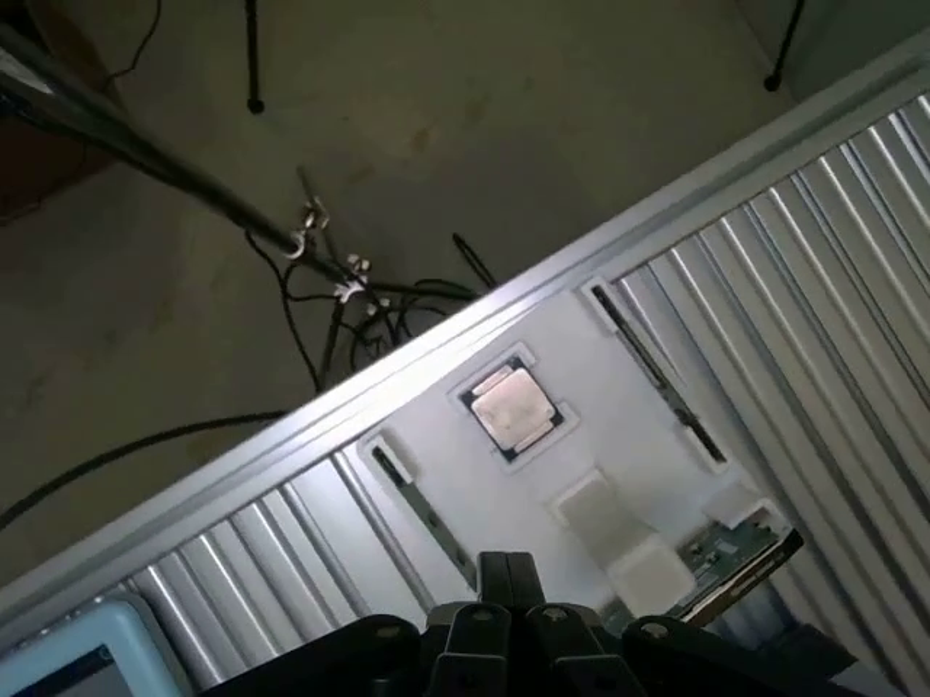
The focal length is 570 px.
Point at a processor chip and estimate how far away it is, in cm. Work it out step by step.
Position in the image: (509, 402)
Endpoints: (488, 376), (536, 440)
Size in the image = √((536 - 488)² + (440 - 376)²) = 80 px
Actual size ≈ 5.0 cm
Distance from the camera = focal length × actual size / size in the image = 570 × 5.0 / 80 = 35.6 cm
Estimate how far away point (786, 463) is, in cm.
38.2
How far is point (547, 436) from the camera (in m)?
0.362
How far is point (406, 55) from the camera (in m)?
1.262
